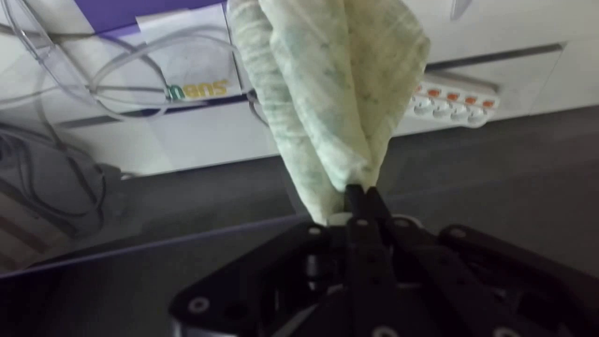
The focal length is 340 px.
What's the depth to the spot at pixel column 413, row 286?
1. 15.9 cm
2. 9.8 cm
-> 2
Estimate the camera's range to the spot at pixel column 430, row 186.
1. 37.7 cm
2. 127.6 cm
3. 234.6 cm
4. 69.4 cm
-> 4
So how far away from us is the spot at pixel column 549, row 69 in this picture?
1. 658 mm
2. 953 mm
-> 1
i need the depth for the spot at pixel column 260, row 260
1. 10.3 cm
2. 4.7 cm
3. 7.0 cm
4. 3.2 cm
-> 1
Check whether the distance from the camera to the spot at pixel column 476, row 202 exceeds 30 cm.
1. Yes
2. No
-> 1
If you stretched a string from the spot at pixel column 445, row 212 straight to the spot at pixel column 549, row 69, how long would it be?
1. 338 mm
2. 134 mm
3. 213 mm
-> 1
